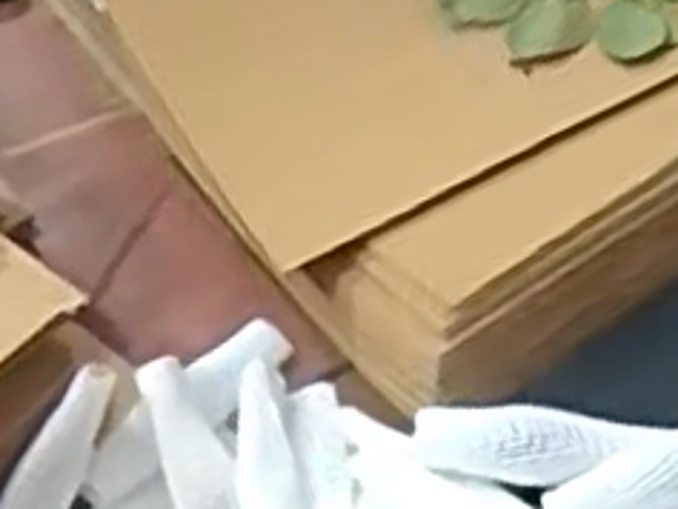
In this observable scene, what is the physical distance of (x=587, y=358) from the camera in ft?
1.933

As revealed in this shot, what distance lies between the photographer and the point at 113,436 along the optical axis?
60.7 cm

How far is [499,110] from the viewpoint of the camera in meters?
0.655

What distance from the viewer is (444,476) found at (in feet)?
1.861

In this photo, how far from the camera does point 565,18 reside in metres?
0.695

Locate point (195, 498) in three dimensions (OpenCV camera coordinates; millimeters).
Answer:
(-47, 83, 599)

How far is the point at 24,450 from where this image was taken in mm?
584

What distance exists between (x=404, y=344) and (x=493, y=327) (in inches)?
1.24

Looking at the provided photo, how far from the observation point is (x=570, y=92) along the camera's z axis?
65.6cm

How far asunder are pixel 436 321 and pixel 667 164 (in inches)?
4.36

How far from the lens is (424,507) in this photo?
56.4 cm

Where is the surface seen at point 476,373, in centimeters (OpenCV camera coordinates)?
(4.7, 4.0, 57.8)

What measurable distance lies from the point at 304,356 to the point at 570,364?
108 millimetres

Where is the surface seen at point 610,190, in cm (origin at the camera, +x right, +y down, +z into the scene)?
(9.9, -2.3, 61.5)

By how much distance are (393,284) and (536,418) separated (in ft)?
0.249

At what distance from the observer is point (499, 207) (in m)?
0.621
